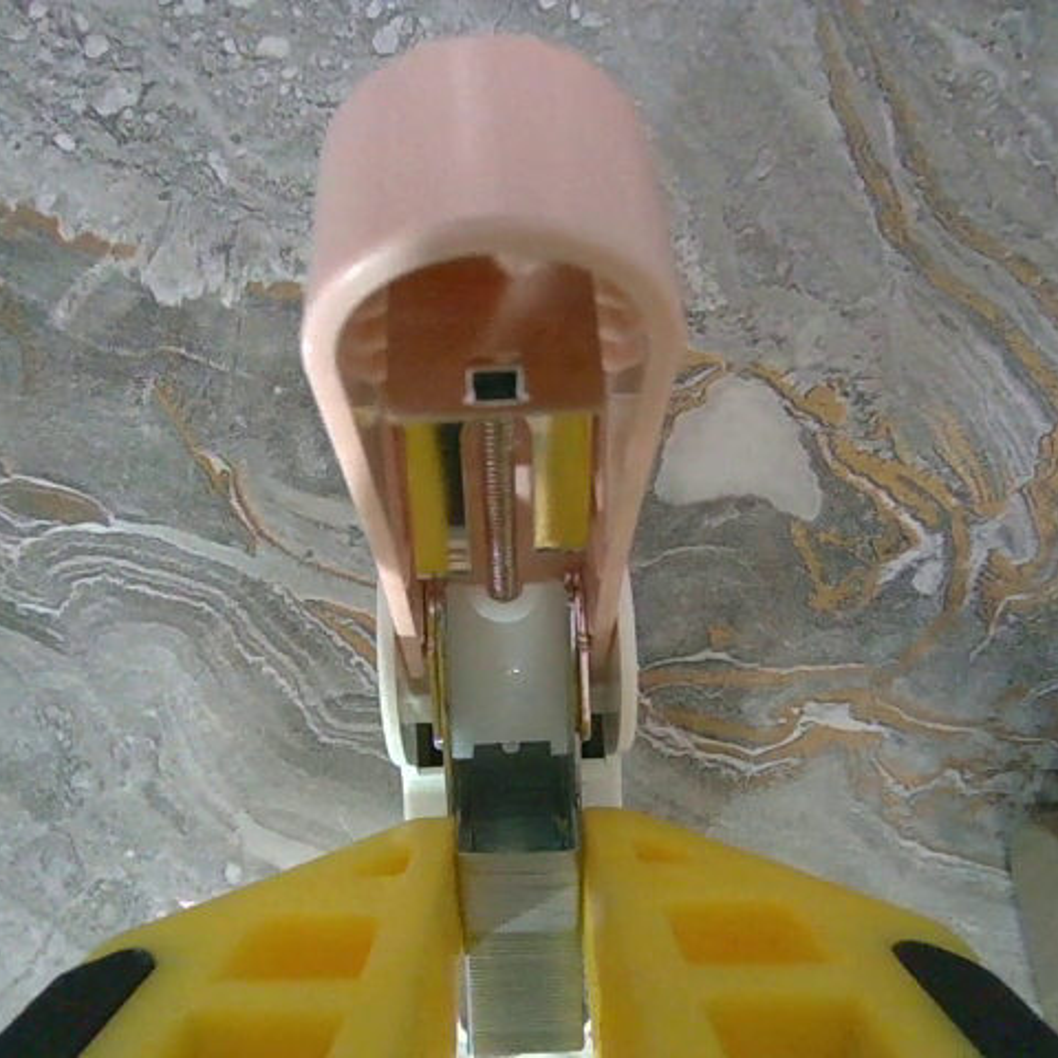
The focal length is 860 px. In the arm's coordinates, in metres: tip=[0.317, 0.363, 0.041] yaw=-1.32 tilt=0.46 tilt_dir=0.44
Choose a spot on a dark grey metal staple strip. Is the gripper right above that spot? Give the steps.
Dark grey metal staple strip: pixel (523, 981)
Spot straight below the gripper: (524, 855)
Error right in the picture ≈ -0.001 m
Error up in the picture ≈ -0.014 m
Picture right, in the arm's axes = (cos(yaw), sin(yaw)) = (cos(-1.32), sin(-1.32)) = (0.248, -0.969)
Picture up, in the arm's axes = (-sin(yaw), cos(yaw)) = (0.969, 0.248)
Move = error right × picture right + error up × picture up = -0.001 × (0.248, -0.969) + (-0.014) × (0.969, 0.248) = (-0.014, -0.003) m
Target = tip + move = (0.317, 0.363) + (-0.014, -0.003) = (0.303, 0.360) m
Length of the move = √((-0.014)² + (-0.003)²) = 0.014 m
Lined up (within 0.02 m)? 0.014 < 0.02, so yes
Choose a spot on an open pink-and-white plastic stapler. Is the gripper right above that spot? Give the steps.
Open pink-and-white plastic stapler: pixel (490, 331)
Spot straight below the gripper: (524, 855)
Error right in the picture ≈ 0.001 m
Error up in the picture ≈ 0.050 m
Picture right, in the arm's axes = (cos(yaw), sin(yaw)) = (cos(-1.32), sin(-1.32)) = (0.248, -0.969)
Picture up, in the arm's axes = (-sin(yaw), cos(yaw)) = (0.969, 0.248)
Move = error right × picture right + error up × picture up = 0.001 × (0.248, -0.969) + 0.050 × (0.969, 0.248) = (0.049, 0.011) m
Target = tip + move = (0.317, 0.363) + (0.049, 0.011) = (0.366, 0.374) m
Length of the move = √(0.049² + 0.011²) = 0.050 m
Lined up (within 0.02 m)? 0.050 ≥ 0.02, so no
